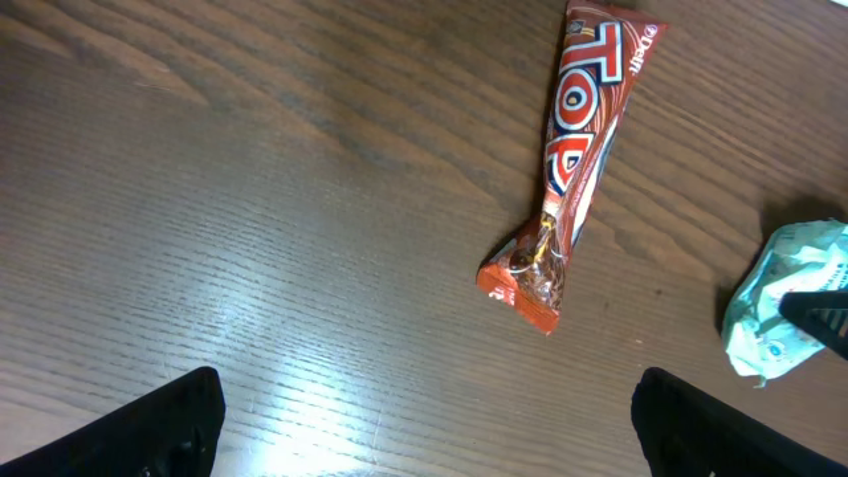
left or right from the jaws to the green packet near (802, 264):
Right.
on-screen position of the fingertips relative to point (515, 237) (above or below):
Below.
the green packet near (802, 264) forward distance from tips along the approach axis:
17 centimetres.
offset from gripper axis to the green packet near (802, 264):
Right by 24 centimetres, then down by 6 centimetres.
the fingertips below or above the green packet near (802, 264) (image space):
Below.
